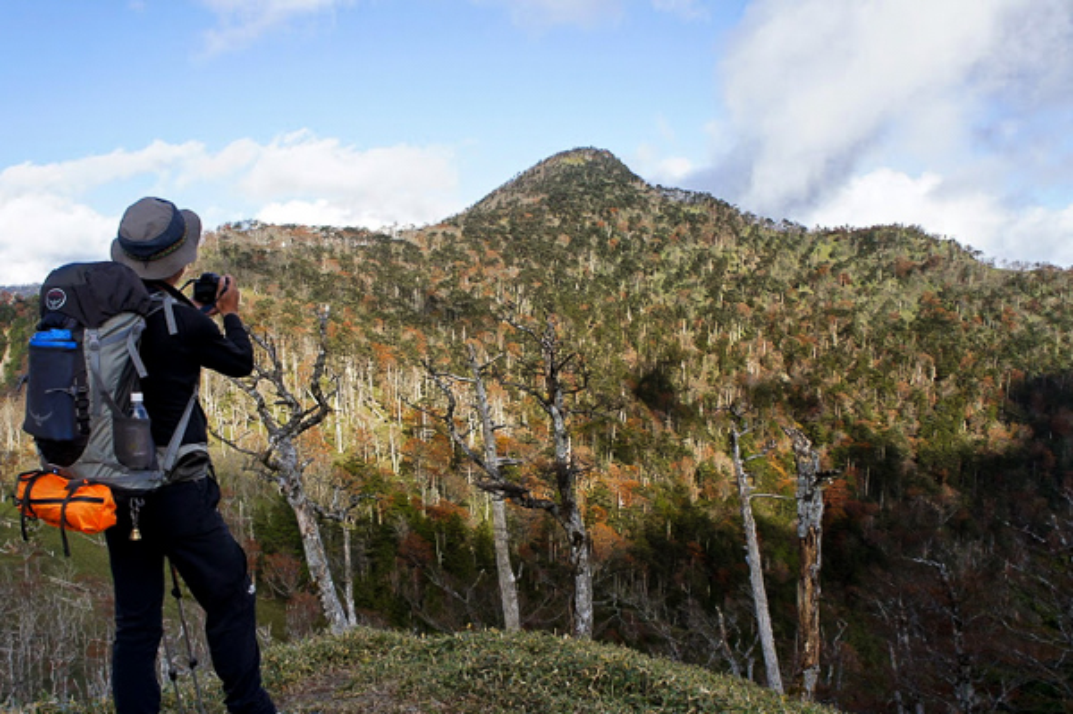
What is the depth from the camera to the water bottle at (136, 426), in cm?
252.9
